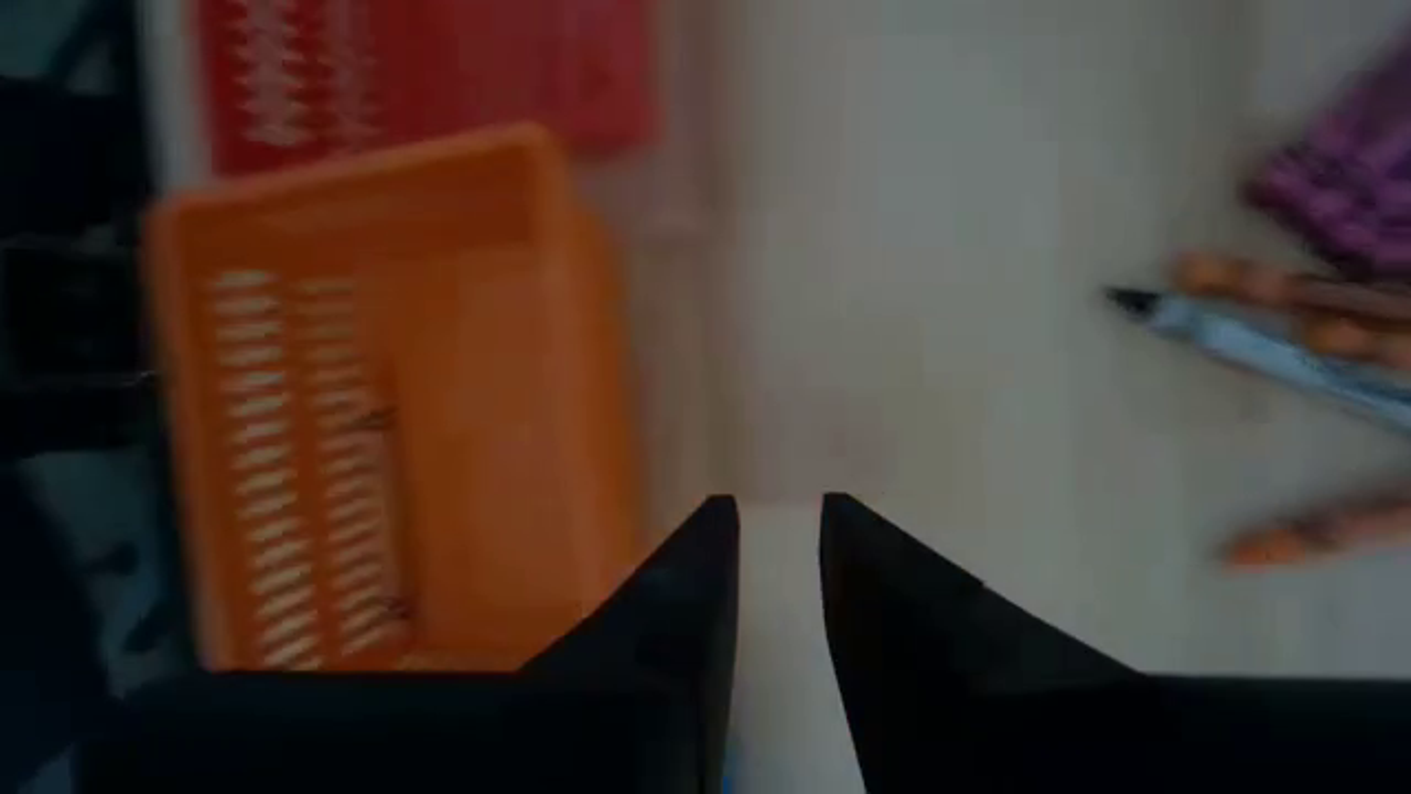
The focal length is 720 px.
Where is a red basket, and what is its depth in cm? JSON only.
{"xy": [340, 76], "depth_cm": 20.6}
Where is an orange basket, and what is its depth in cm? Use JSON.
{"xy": [384, 285], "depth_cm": 22.4}
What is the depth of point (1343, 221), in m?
0.161
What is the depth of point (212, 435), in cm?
18.7
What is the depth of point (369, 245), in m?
0.207
